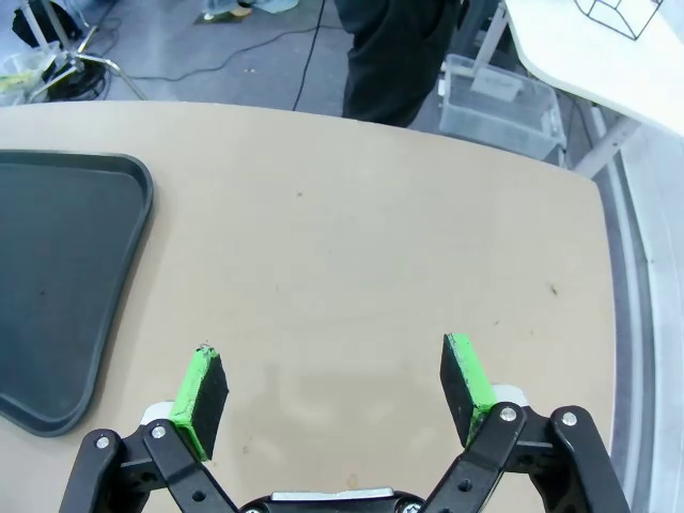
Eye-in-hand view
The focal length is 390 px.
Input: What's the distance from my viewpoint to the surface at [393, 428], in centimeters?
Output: 26.0 cm
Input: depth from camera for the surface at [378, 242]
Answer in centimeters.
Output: 31.2 cm
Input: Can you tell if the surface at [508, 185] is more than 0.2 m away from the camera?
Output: yes
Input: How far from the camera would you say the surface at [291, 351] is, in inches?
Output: 10.9 in
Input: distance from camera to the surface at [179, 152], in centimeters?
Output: 33.7 cm
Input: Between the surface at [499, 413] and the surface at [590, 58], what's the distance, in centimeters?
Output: 63.1 cm
